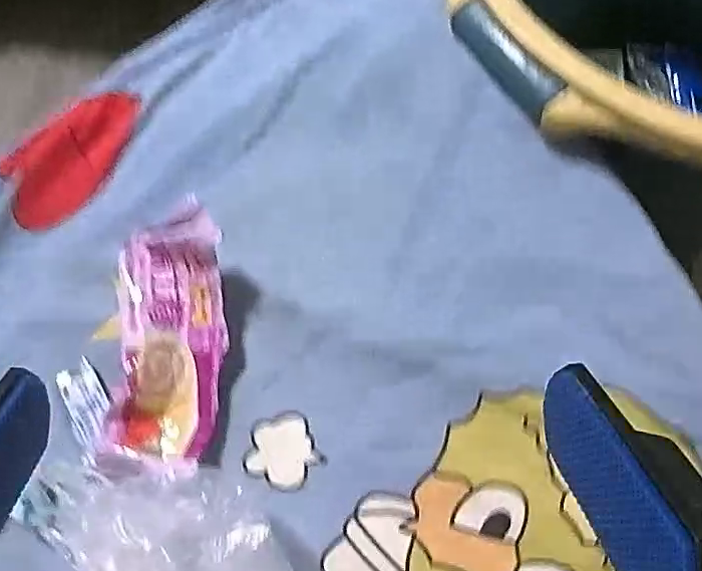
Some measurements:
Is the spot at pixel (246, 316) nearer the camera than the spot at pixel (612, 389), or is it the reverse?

The spot at pixel (612, 389)

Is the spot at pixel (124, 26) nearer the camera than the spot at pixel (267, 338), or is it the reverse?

The spot at pixel (267, 338)

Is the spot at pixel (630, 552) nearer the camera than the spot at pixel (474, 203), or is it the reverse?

The spot at pixel (630, 552)

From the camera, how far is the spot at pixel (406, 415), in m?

Approx. 0.237m

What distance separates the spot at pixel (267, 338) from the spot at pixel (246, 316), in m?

Approx. 0.014m

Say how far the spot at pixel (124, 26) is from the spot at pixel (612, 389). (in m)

Approx. 0.658m

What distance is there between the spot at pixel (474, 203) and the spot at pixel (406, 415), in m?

Approx. 0.091m

